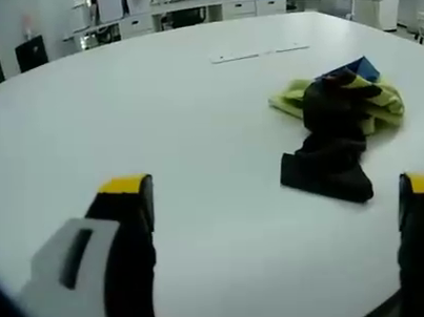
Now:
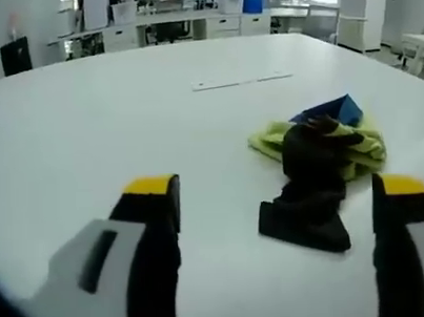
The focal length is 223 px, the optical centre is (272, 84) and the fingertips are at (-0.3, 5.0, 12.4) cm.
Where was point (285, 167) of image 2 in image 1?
[306, 122]
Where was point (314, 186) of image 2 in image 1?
[332, 133]
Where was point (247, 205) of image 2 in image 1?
[268, 161]
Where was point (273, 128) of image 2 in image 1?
[293, 85]
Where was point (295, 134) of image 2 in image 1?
[315, 89]
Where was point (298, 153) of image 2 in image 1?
[317, 106]
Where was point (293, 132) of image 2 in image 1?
[312, 88]
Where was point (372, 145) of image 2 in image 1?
[390, 98]
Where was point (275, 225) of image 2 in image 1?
[296, 175]
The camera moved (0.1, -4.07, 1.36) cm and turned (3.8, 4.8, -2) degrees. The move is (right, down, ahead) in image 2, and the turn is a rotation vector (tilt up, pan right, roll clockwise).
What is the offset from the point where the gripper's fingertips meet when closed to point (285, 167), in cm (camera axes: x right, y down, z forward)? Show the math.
Match in image 1: (306, 122)
Lens distortion: too large to triangulate
Depth: about 28.0 cm
Right of the camera: about 1.7 cm
Down from the camera: about 11.0 cm
Offset = (right, down, depth) - fingertips = (1.7, 11.0, 28.0) - (-0.3, 5.0, 12.4) = (2.0, 6.0, 15.6) cm
Between the fingers? no
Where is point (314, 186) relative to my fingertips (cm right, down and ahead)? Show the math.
Match in image 1: (332, 133)
Lens distortion: too large to triangulate
Depth: about 24.9 cm
Right of the camera: about 5.0 cm
Down from the camera: about 12.5 cm
Offset = (right, down, depth) - fingertips = (5.0, 12.5, 24.9) - (-0.3, 5.0, 12.4) = (5.3, 7.5, 12.5) cm
Between the fingers? no
